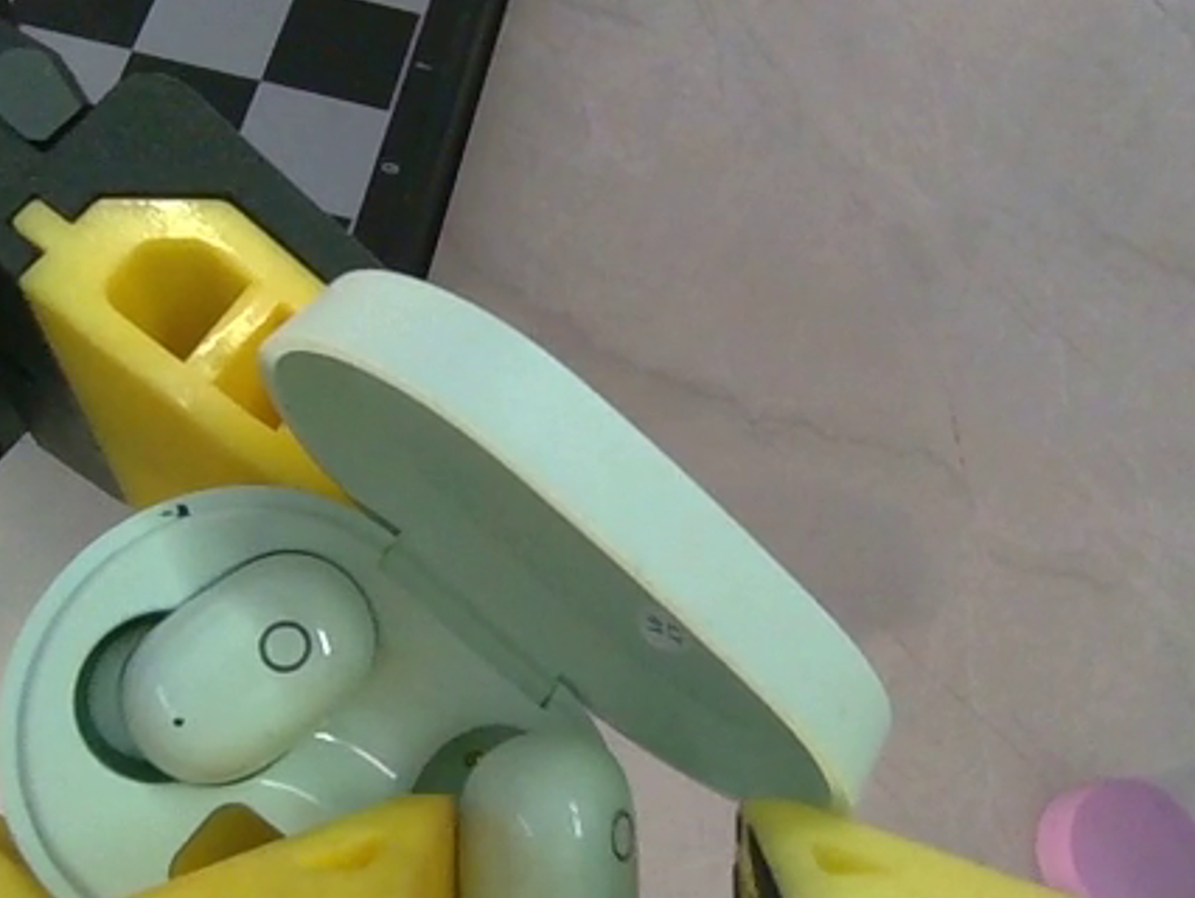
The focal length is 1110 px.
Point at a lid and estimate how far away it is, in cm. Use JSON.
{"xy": [551, 534], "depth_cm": 7.8}
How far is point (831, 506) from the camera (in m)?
0.348
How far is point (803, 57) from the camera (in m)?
0.416
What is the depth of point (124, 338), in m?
0.099
